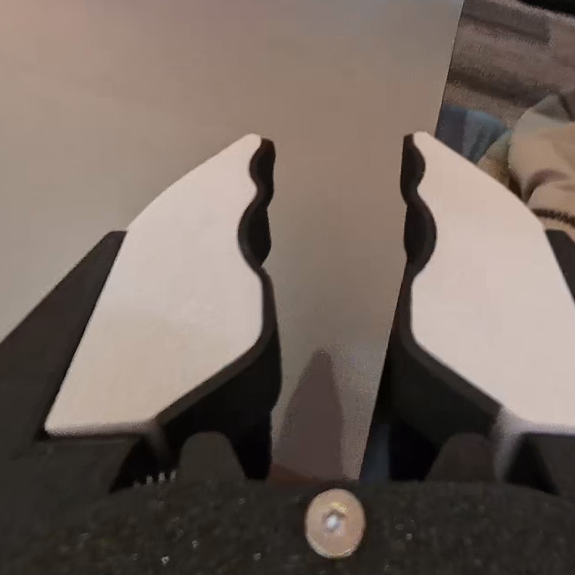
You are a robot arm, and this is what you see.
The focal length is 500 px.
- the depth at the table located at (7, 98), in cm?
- 25.1 cm
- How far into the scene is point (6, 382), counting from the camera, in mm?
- 76 mm
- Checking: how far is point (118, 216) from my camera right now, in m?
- 0.224 m
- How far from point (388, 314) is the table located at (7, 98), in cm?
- 21.4 cm
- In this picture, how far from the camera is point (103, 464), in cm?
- 6.6 cm
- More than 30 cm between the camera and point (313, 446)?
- no
